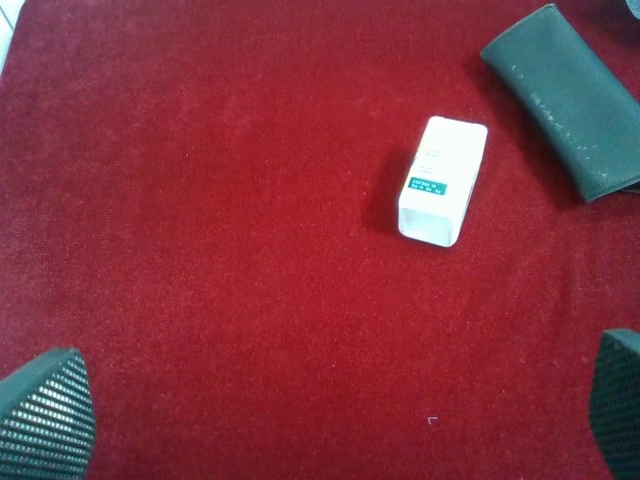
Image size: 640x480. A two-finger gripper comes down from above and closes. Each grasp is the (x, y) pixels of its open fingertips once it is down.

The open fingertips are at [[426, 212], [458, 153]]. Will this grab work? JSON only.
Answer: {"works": false, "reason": "too_narrow"}

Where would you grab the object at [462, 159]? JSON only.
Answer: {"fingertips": [[396, 179], [484, 201]]}

